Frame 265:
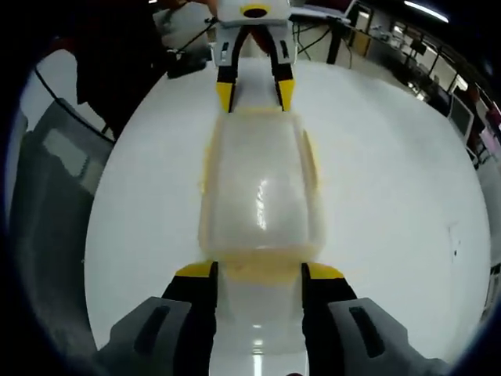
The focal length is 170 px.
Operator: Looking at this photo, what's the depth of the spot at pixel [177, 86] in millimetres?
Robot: 266
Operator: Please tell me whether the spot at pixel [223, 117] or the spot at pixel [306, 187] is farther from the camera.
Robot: spot at pixel [223, 117]
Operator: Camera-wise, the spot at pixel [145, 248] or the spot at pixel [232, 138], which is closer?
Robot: spot at pixel [145, 248]
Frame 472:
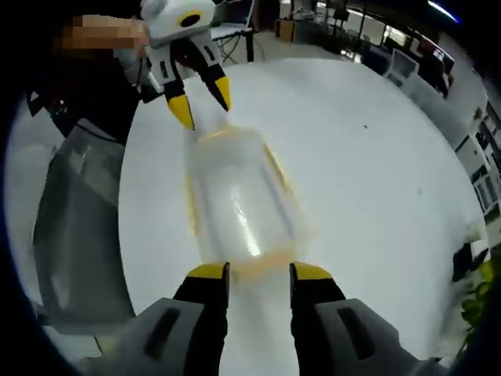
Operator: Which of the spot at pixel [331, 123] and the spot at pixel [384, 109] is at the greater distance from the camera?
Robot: spot at pixel [384, 109]
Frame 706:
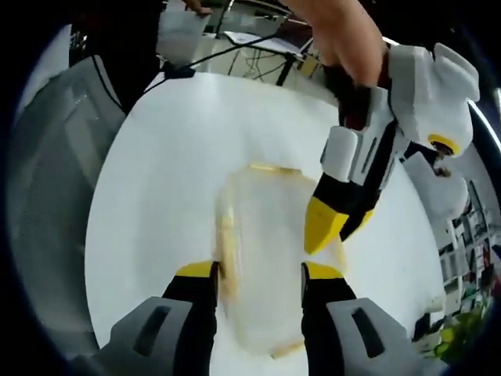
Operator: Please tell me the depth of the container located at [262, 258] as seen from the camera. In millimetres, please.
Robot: 188
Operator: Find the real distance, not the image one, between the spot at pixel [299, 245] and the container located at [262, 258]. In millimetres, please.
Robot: 57
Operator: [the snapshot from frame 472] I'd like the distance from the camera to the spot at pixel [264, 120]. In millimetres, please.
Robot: 331
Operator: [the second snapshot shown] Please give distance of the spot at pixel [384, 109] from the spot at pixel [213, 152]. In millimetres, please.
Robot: 549
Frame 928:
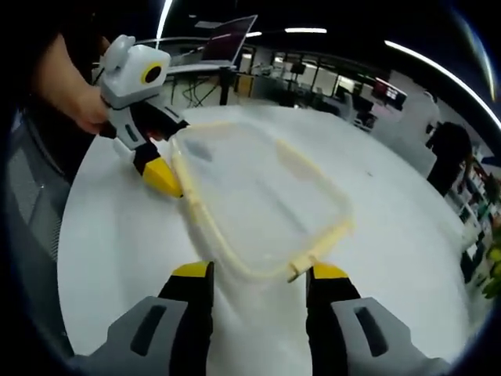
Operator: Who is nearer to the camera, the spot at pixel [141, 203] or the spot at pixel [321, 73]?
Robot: spot at pixel [141, 203]
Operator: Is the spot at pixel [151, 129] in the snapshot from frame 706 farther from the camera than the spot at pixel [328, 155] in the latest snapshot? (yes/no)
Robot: no
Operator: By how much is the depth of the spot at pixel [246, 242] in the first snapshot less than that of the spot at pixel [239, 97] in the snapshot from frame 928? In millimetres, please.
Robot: 4123
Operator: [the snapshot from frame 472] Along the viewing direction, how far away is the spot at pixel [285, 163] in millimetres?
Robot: 276
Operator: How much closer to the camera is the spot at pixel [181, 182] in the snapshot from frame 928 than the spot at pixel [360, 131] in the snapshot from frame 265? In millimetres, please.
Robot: 47
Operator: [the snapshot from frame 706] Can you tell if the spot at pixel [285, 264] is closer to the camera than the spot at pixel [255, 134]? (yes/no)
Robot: yes
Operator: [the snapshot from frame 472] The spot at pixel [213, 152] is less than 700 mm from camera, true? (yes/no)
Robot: yes
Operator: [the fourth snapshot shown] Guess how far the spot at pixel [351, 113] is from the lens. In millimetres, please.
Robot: 1700
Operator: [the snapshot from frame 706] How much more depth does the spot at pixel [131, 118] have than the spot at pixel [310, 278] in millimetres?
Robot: 154
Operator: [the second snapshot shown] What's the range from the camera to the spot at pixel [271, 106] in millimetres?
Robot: 357
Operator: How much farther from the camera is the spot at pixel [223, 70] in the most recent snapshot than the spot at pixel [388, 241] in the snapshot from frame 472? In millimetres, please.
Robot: 257
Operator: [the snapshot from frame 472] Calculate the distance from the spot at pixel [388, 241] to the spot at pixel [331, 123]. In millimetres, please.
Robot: 269
